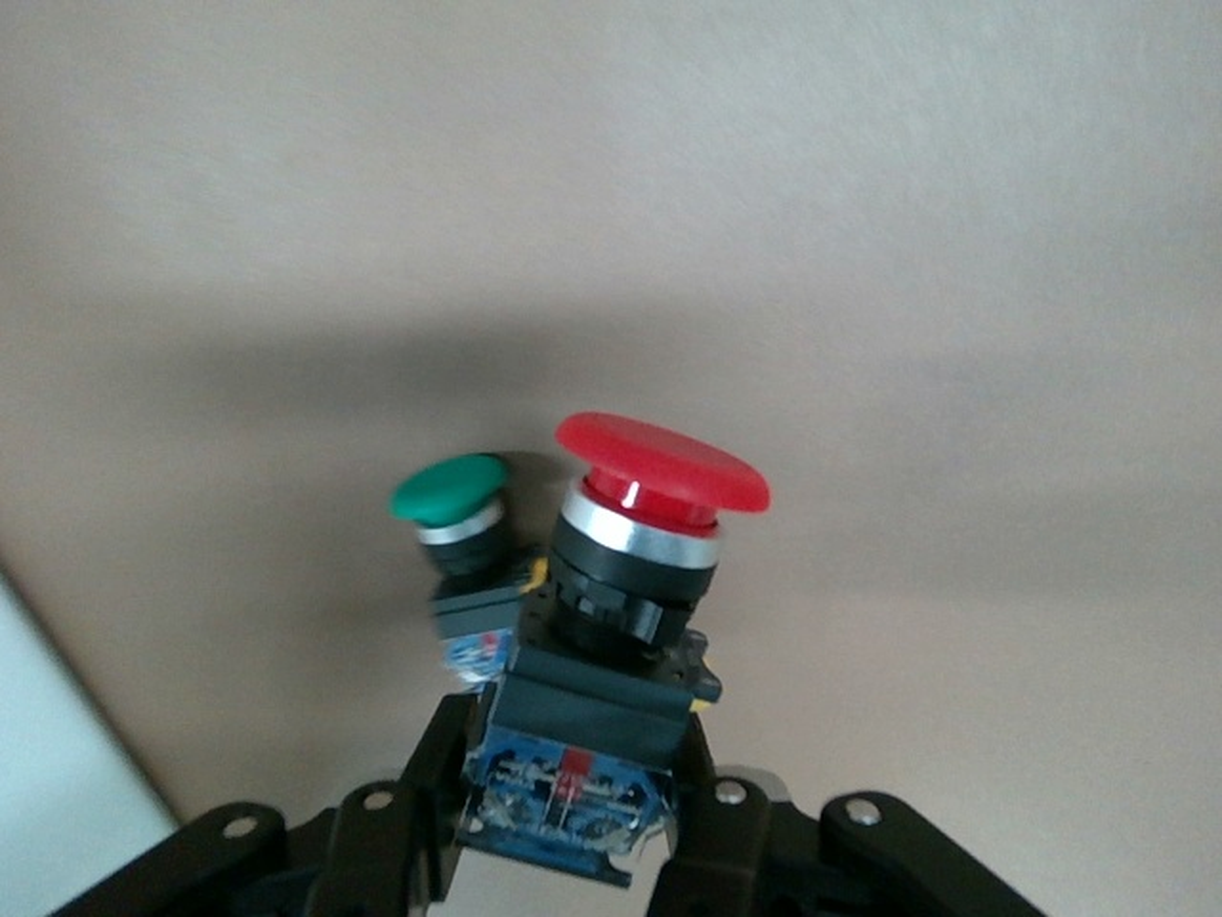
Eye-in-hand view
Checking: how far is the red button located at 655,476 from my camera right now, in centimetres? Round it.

12 centimetres

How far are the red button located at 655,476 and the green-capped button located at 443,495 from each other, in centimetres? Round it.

13 centimetres

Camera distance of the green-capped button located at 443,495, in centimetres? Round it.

23 centimetres

